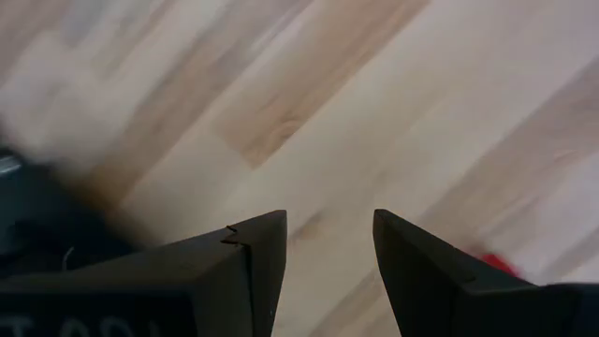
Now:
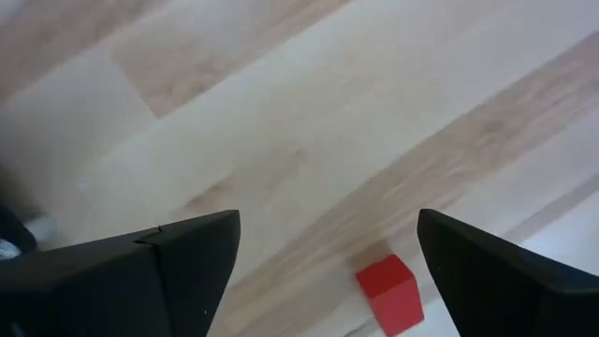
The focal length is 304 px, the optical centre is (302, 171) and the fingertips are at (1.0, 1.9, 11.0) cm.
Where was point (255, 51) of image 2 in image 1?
[328, 90]
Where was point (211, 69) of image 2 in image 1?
[292, 117]
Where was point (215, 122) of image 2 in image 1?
[303, 161]
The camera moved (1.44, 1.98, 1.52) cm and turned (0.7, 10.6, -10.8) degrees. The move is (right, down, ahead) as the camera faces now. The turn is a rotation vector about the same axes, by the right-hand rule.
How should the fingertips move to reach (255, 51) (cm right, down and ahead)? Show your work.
Same point in image 1: (328, 90)
Lens distortion: small
Without the rotation = (328, 90) rotated by (-0.7, -10.6, 10.8) degrees = (286, 95)
Shift in y = 95 − 51 = 44 px
Pixels from centre = 95 − 171 = -76 px
Depth = (focal length × move down − pixels from centre × move ahead) ÷ shift = (304 × 1.98 − (-76) × 1.52) ÷ 44 = (601.92 − (-115.52)) ÷ 44 = 717.44 ÷ 44 = 16.3 cm
Right of the camera = (x − centre x) × depth ÷ focal length = (255 − 302) × 16.3 ÷ 304 = -2.5 cm
Down from the camera = (y − centre y) × depth ÷ focal length = (51 − 171) × 16.3 ÷ 304 = -6.4 cm
Offset = (right, down, depth) − fingertips = (-2.5, -6.4, 16.3) − (1.0, 1.9, 11.0) = (-3.5, -8.3, 5.3) cm
If I closed now, would that point be between the fingertips? no
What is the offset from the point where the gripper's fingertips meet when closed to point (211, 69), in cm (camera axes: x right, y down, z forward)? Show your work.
Same point in image 1: (292, 117)
Lens distortion: small
Without the rotation = (292, 117) rotated by (-0.7, -10.6, 10.8) degrees = (245, 113)
Shift in y = 113 − 69 = 44 px
Pixels from centre = 113 − 171 = -58 px
Depth = (focal length × move down − pixels from centre × move ahead) ÷ shift = (304 × 1.98 − (-58) × 1.52) ÷ 44 = (601.92 − (-88.16)) ÷ 44 = 690.08 ÷ 44 = 15.7 cm
Right of the camera = (x − centre x) × depth ÷ focal length = (211 − 302) × 15.7 ÷ 304 = -4.7 cm
Down from the camera = (y − centre y) × depth ÷ focal length = (69 − 171) × 15.7 ÷ 304 = -5.3 cm
Offset = (right, down, depth) − fingertips = (-4.7, -5.3, 15.7) − (1.0, 1.9, 11.0) = (-5.7, -7.2, 4.7) cm
If I closed now, would that point be between the fingertips? no
